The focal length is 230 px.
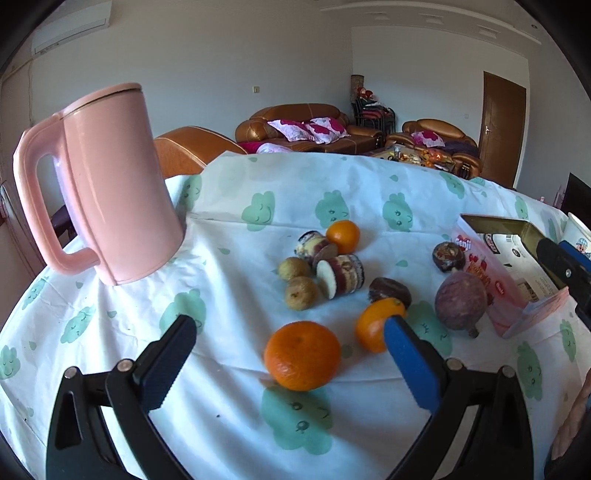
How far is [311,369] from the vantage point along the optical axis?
0.373 ft

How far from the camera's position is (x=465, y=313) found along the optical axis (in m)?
0.125

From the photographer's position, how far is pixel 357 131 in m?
3.008

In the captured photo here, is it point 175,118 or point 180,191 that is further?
point 175,118

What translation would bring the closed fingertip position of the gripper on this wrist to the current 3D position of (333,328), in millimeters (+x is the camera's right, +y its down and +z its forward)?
(35, 25, 37)

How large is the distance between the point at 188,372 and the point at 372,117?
4.201m

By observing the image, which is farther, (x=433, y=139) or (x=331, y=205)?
(x=433, y=139)

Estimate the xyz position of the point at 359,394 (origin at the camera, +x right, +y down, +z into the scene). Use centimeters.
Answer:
(4.6, 9.3, 12.2)

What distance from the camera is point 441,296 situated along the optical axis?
0.483ft

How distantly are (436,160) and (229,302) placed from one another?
2.226 metres

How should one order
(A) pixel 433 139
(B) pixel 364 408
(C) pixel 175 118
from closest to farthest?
(B) pixel 364 408, (C) pixel 175 118, (A) pixel 433 139

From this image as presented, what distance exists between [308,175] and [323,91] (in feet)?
12.303

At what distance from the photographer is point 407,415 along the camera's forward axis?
10.3 centimetres

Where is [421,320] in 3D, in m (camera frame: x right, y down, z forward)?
(0.113, 0.058, 0.163)

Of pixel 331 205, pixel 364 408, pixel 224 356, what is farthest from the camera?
pixel 331 205

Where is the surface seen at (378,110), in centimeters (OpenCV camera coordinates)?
(153.1, -244.2, 311.5)

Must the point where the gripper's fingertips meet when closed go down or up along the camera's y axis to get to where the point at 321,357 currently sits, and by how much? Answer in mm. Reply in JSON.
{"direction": "down", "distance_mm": 25}

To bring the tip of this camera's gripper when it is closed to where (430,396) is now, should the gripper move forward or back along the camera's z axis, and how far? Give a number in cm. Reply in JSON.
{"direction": "back", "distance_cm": 7.6}

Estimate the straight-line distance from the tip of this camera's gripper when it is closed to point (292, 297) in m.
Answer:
0.043

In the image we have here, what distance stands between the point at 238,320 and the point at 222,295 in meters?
0.031

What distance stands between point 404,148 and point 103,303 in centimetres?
268.1

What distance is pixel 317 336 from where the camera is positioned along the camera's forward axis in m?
0.127

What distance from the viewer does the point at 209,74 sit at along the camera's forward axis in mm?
1724

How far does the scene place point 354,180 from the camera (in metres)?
0.299

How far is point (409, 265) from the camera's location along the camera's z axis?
0.217 m

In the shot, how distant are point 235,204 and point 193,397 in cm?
24.7
